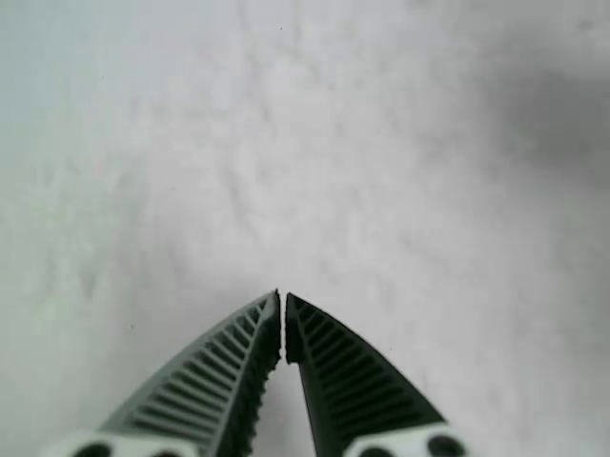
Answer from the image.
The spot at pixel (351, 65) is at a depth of one hundred seventy-eight millimetres.
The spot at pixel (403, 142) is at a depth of one hundred sixty-five millimetres.
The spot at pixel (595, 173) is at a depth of one hundred forty-three millimetres.
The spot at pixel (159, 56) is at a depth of two hundred nine millimetres.
